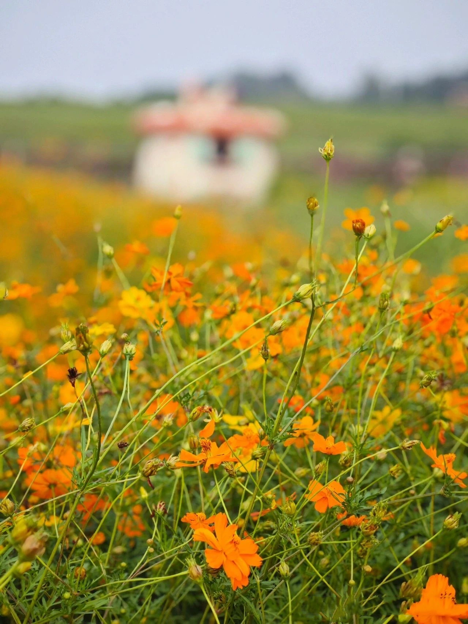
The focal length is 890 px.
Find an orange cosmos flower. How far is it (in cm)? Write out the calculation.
Pixel: (229, 551)
Edges: (206, 528), (248, 584)
Apparent size = √((248 - 206)² + (584 - 528)²) = 70 px
True size ≈ 5.4 cm
Distance = focal length · true size / apparent size = 890 · 5.4 / 70 = 68.7 cm
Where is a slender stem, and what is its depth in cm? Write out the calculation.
Pixel: (323, 218)
Edges: (317, 269), (328, 160)
Apparent size = √((328 - 317)² + (269 - 160)²) = 110 px
True size ≈ 10.1 cm
Distance = focal length · true size / apparent size = 890 · 10.1 / 110 = 81.7 cm
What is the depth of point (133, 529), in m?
0.876
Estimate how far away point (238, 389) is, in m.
0.995
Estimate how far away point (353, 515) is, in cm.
76.1
